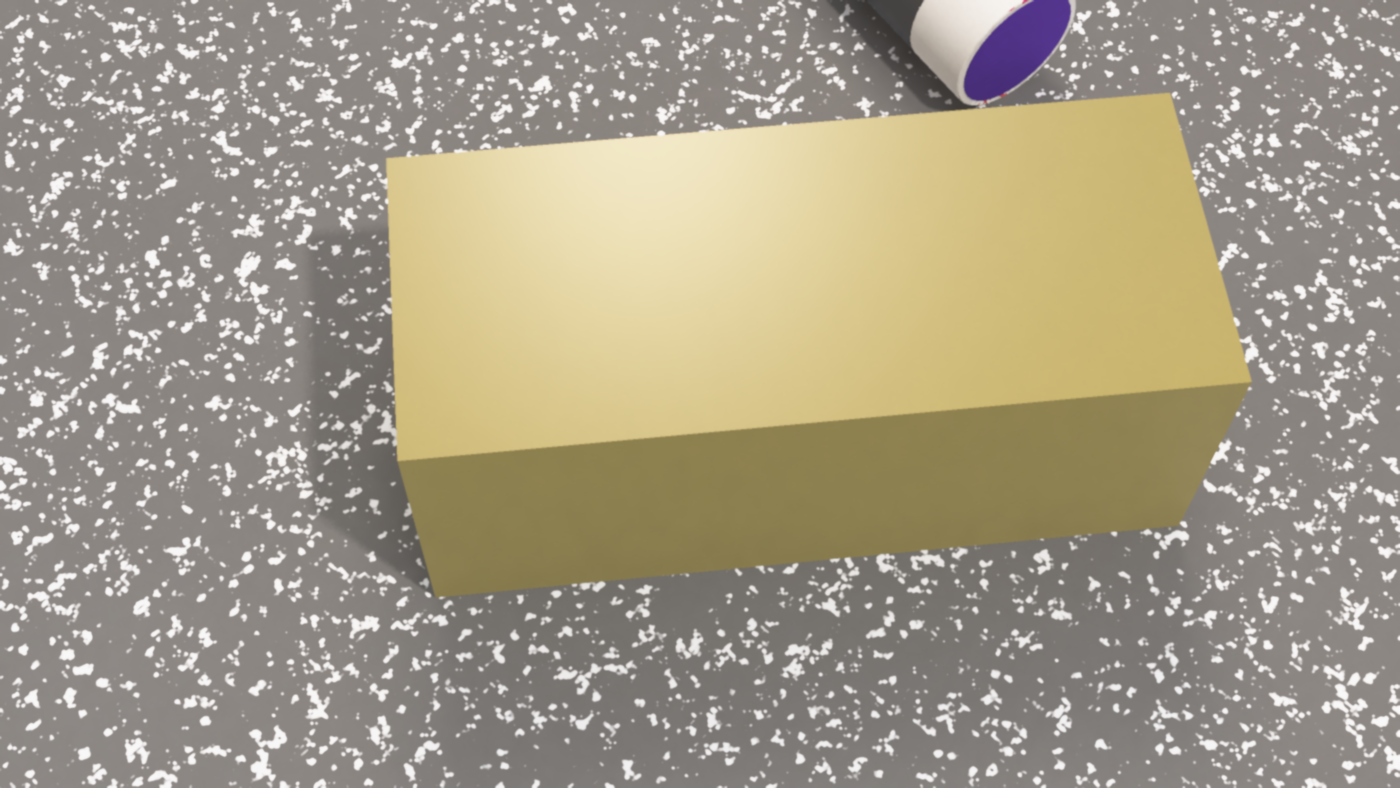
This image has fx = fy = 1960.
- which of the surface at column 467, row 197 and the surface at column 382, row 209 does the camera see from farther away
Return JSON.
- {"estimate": "surface at column 382, row 209"}
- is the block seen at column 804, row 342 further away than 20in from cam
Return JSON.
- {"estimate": false}
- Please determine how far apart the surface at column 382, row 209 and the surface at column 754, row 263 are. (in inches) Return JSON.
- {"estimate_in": 3.4}
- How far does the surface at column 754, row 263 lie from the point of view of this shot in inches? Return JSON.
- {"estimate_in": 10.9}
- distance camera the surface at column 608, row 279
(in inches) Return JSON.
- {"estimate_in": 10.9}
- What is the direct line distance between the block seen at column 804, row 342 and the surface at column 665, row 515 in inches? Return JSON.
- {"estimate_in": 1.4}
